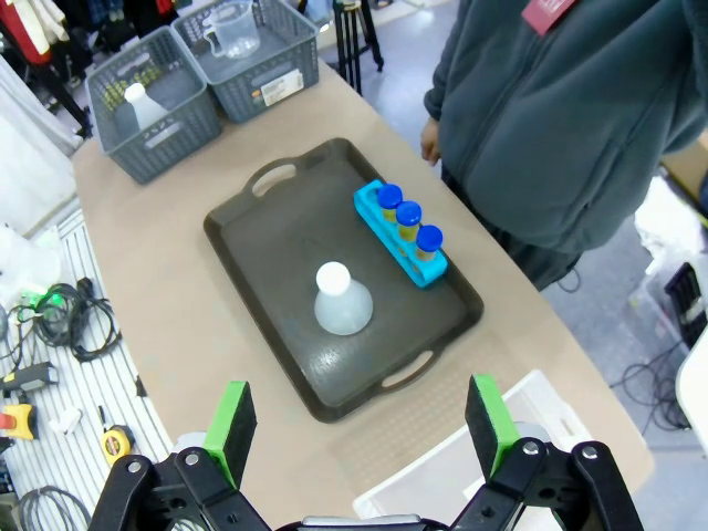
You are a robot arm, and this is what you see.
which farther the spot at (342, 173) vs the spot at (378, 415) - The spot at (342, 173)
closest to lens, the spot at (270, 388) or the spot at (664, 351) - The spot at (270, 388)
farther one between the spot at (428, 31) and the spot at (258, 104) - The spot at (428, 31)
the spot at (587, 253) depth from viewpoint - 152.7 cm
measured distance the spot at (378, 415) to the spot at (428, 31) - 226.8 cm
